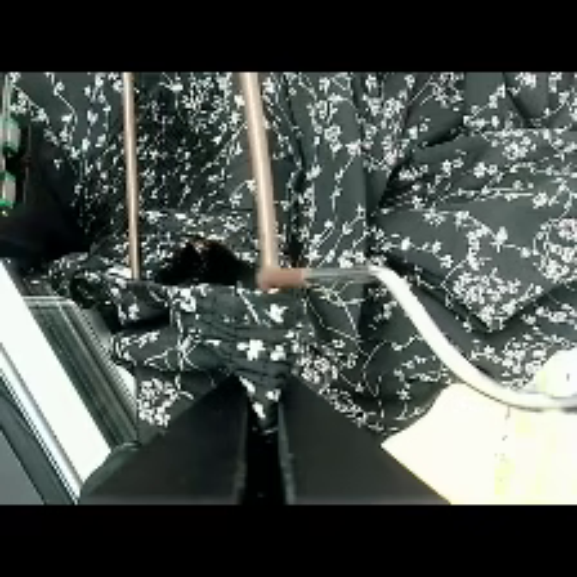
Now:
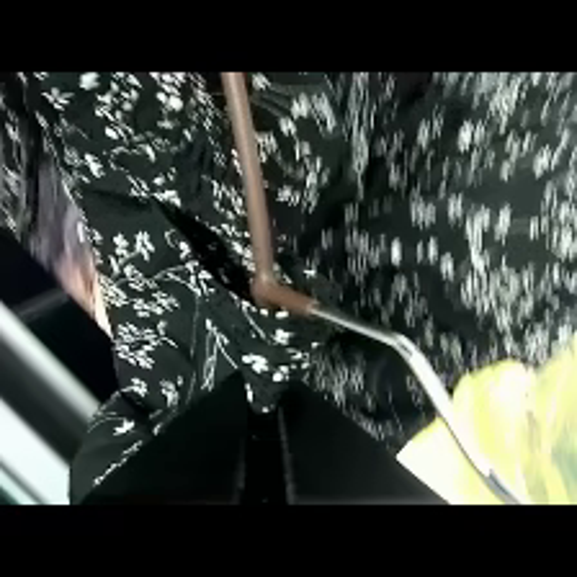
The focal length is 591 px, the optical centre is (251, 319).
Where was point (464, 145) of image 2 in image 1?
[480, 172]
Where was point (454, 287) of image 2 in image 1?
[450, 279]
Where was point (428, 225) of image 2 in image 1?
[438, 224]
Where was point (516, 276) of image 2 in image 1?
[503, 282]
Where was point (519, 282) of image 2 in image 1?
[505, 286]
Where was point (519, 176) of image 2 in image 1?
[520, 203]
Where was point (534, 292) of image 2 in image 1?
[517, 298]
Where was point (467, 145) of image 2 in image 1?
[482, 173]
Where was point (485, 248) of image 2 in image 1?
[481, 252]
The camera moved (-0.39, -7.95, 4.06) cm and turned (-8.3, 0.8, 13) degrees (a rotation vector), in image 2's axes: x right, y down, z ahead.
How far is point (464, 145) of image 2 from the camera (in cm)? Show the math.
Match in image 1: (480, 172)
Lens distortion: small
With the camera's turn undone = (480, 172) rotated by (8.3, -0.8, -13) degrees = (432, 28)
Disparity in y = 28 - 145 = -117 px
Pixels from centre = 28 - 319 = -291 px
Depth = (focal length * move down - pixels from centre * move ahead) / disparity = (591 * (-7.95) - (-291) * 4.06) / (-117) = (-4698.45 - (-1181.46)) / (-117) = -3516.99 / (-117) = 30.1 cm
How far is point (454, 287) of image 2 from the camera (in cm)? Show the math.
Match in image 1: (450, 279)
Lens distortion: small
With the camera's turn undone = (450, 279) rotated by (8.3, -0.8, -13) degrees = (422, 148)
Disparity in y = 148 - 287 = -139 px
Pixels from centre = 148 - 319 = -171 px
Depth = (focal length * move down - pixels from centre * move ahead) / disparity = (591 * (-7.95) - (-171) * 4.06) / (-139) = (-4698.45 - (-694.26)) / (-139) = -4004.19 / (-139) = 28.8 cm
